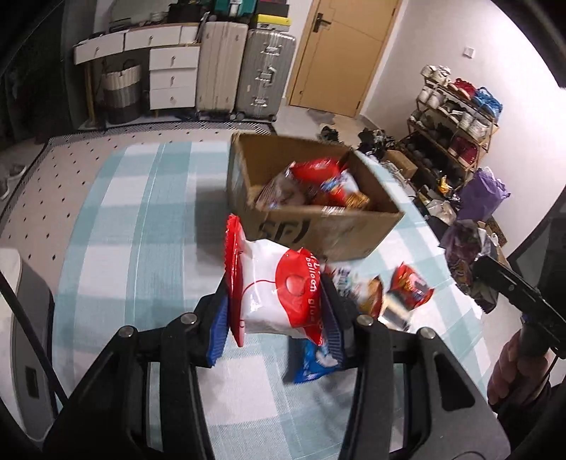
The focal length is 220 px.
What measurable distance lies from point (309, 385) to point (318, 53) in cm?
277.0

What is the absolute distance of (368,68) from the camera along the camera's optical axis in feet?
7.062

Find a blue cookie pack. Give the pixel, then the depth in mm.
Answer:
(311, 357), 214 mm

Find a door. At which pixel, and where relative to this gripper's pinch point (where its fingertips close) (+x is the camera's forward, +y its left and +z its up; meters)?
(340, 53), offset (1.817, -0.749, 2.058)

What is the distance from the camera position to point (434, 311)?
12.70 inches

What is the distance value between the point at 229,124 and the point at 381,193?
5.679ft

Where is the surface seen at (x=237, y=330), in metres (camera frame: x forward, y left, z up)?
(0.101, 0.021, -0.056)

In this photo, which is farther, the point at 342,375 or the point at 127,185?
the point at 127,185

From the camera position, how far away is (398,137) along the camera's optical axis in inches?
86.18

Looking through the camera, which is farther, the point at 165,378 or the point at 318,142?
the point at 318,142

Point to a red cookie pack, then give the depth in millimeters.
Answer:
(410, 287), 300 millimeters

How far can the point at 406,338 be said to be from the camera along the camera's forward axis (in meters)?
0.068

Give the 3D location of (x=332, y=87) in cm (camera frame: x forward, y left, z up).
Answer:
(231.2, -69.7, 171.2)

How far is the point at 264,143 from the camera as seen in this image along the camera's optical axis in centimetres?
35.7

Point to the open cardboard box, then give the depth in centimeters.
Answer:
(318, 226), 27.0 centimeters

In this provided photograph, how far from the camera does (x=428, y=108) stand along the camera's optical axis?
54.68 inches

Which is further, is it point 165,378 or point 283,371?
point 283,371

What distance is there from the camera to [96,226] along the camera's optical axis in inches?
10.91

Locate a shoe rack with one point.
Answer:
[456, 120]

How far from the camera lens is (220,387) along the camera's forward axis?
0.623 feet

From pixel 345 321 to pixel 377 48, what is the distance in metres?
3.200

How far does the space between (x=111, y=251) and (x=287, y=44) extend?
6.025ft
